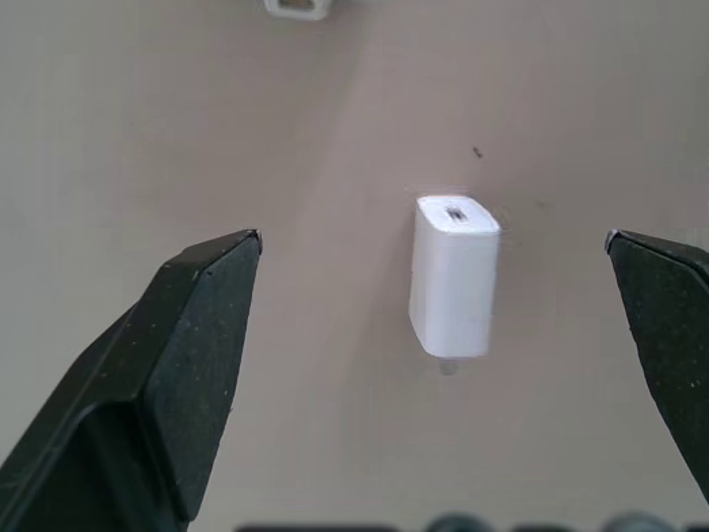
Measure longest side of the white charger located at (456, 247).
About 58 mm.
